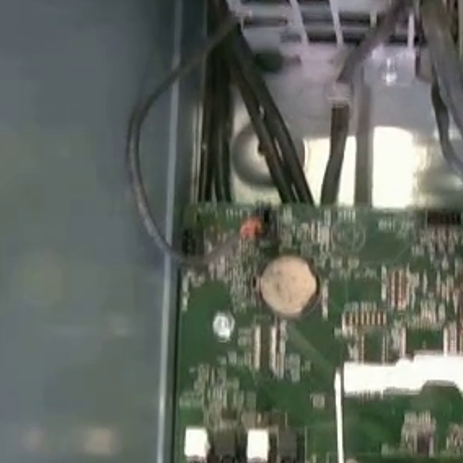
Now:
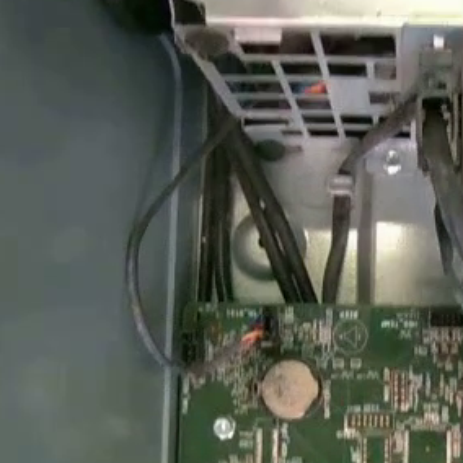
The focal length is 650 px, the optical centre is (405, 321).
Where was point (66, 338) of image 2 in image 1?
[68, 191]
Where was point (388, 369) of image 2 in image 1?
[386, 267]
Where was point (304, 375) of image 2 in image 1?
[302, 271]
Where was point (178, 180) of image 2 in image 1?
[178, 71]
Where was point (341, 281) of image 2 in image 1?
[339, 188]
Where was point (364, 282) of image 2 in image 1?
[361, 189]
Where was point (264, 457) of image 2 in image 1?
[263, 354]
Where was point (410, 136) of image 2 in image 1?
[407, 39]
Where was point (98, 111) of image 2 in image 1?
out of view
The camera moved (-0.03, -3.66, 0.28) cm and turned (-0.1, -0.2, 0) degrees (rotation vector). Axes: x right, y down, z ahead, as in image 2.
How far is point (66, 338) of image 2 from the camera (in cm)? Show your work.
Same point in image 1: (68, 191)
Lens distortion: small
Corrected for the turn = (68, 191) rotated by (0.1, 0.2, 0) degrees = (71, 190)
Parallax in y = 190 − 338 = -148 px
Pixels from centre = 190 − 321 = -131 px
Depth = (focal length × move down − pixels from centre × move ahead) / parallax = (650 × (-3.66) − (-131) × 0.28) / (-148) = (-2379 − (-36.68)) / (-148) = -2342.32 / (-148) = 15.8 cm
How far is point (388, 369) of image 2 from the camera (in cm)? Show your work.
Same point in image 1: (386, 267)
Lens distortion: small
Corrected for the turn = (386, 267) rotated by (0.1, 0.2, 0) degrees = (388, 266)
Parallax in y = 266 − 369 = -103 px
Pixels from centre = 266 − 321 = -55 px
Depth = (focal length × move down − pixels from centre × move ahead) / parallax = (650 × (-3.66) − (-55) × 0.28) / (-103) = (-2379 − (-15.4)) / (-103) = -2363.6 / (-103) = 22.9 cm
